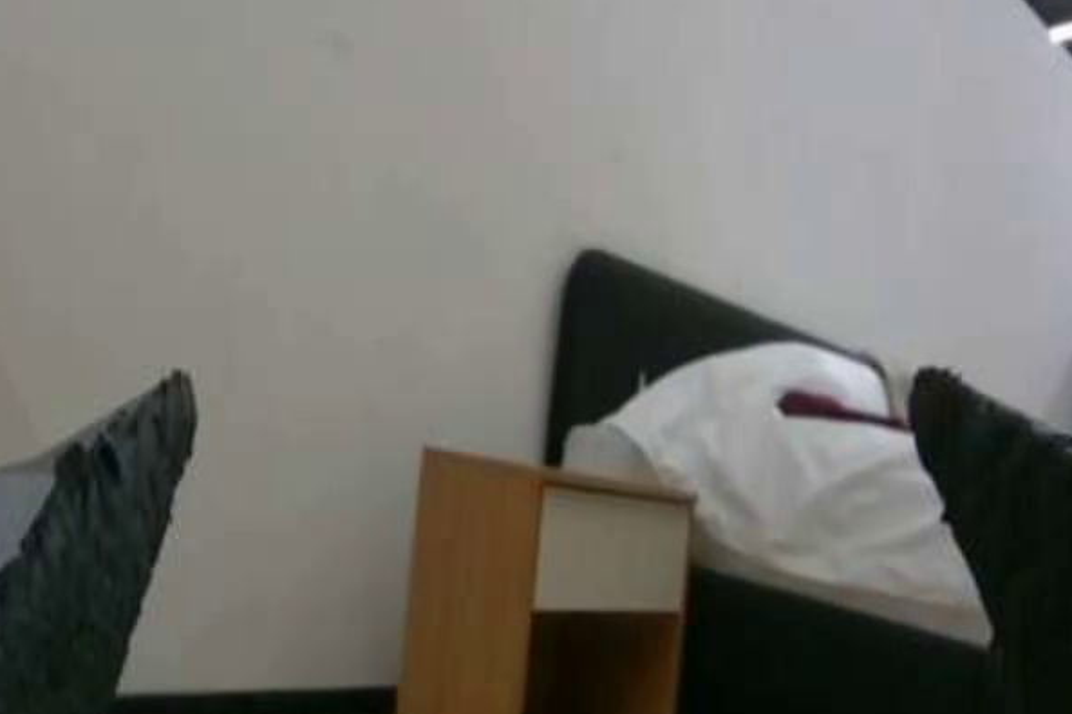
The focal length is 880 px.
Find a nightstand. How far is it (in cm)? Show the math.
Location: (559, 713)
Edges: (404, 639), (678, 661)
Apparent size = √((678 − 404)² + (661 − 639)²) = 275 px
Physical size ≈ 49.0 cm
Depth = focal length × physical size / apparent size = 880 × 49.0 / 275 = 156.8 cm
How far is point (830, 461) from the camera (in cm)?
149.6
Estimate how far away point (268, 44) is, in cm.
162.3
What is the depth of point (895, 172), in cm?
276.9
